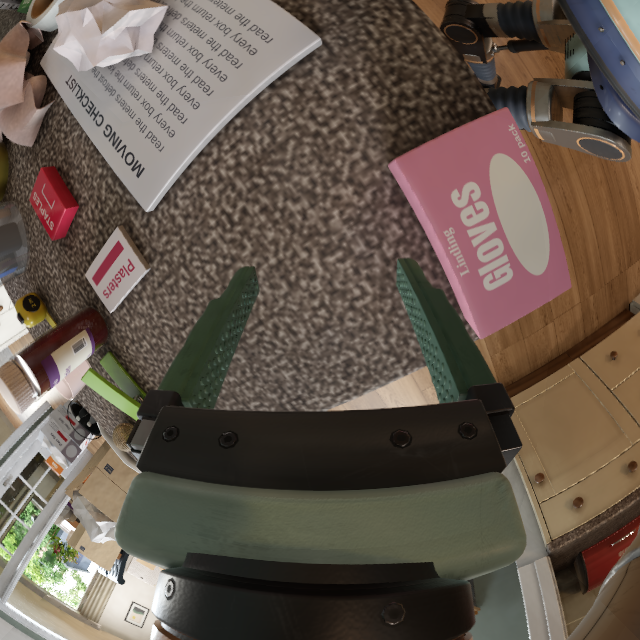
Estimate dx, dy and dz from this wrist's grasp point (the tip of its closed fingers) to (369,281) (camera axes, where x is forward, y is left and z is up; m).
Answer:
(0.061, -0.035, 0.004)

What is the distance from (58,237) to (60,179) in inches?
2.63

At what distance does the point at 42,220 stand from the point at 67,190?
4.8 centimetres

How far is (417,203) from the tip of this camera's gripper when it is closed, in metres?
0.074

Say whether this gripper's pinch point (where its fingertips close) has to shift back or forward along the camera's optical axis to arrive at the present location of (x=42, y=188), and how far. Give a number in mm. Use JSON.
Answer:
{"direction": "forward", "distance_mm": 28}

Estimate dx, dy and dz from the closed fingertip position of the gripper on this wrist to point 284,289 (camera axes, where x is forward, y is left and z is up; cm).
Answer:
(7.3, 3.3, -0.1)

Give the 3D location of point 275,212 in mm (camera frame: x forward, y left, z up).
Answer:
(212, 34, 82)

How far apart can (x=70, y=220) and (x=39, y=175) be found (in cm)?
7.4

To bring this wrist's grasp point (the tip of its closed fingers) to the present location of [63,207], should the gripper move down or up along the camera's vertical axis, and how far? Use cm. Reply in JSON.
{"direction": "up", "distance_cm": 9.0}

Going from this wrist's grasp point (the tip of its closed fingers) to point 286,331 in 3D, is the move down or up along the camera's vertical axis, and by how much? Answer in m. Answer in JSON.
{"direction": "down", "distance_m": 0.036}

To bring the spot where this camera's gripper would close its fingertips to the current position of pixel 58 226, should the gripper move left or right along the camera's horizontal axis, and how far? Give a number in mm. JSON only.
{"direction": "left", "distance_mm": 285}

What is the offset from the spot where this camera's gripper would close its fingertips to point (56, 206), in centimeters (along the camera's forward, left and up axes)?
(3.6, 28.2, 9.4)

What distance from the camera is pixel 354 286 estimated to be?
0.756ft

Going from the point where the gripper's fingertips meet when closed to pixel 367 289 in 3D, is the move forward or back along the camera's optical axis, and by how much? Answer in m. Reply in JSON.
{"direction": "forward", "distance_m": 0.064}

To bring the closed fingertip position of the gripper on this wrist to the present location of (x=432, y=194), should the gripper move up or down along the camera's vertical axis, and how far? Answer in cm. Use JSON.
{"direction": "up", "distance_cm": 5.0}

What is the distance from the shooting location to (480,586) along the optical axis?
78.76 inches

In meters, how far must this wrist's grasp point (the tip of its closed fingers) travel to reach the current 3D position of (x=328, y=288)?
0.068

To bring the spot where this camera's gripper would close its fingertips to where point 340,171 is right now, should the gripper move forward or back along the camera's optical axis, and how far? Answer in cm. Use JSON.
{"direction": "forward", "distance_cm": 2.7}

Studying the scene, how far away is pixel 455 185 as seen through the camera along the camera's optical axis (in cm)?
15.2

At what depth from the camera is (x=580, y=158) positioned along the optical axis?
77.2cm
